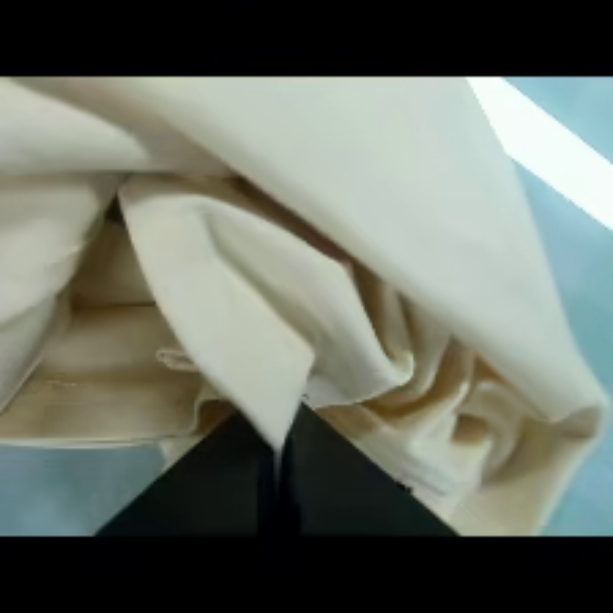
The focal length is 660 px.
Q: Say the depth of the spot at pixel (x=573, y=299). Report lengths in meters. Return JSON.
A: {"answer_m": 0.282}
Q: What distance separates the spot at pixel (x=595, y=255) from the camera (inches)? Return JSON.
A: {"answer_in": 11.2}
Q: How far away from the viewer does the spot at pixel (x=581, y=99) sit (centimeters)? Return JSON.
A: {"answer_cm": 28.1}
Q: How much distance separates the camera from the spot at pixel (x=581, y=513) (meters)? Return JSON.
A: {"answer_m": 0.286}
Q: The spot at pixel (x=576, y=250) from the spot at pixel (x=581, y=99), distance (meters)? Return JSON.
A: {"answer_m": 0.065}
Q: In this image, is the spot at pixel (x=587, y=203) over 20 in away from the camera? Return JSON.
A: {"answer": false}
